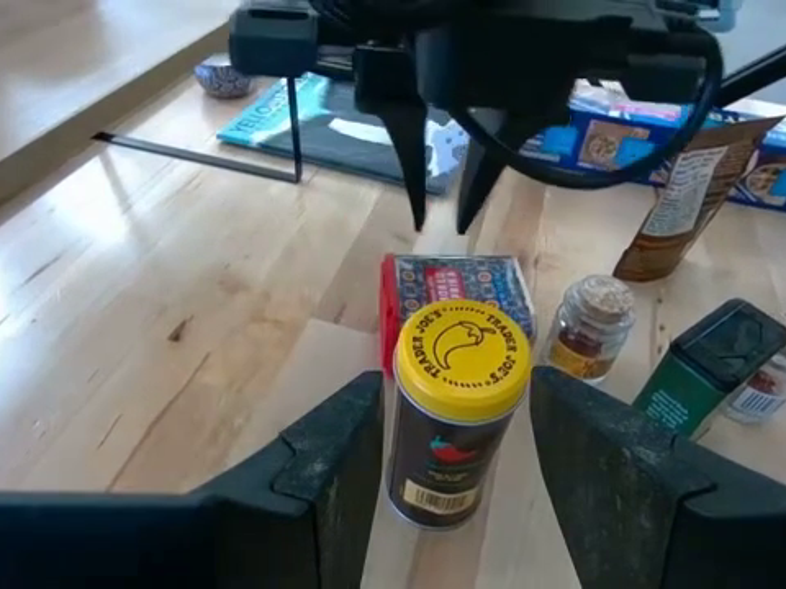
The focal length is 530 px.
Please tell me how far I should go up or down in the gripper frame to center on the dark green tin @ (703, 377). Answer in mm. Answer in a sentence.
Move the gripper 55 mm down.
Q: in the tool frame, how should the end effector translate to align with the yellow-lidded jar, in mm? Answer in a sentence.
Slide 6 mm right and 40 mm down.
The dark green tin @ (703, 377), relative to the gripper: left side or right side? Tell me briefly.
My answer: right.
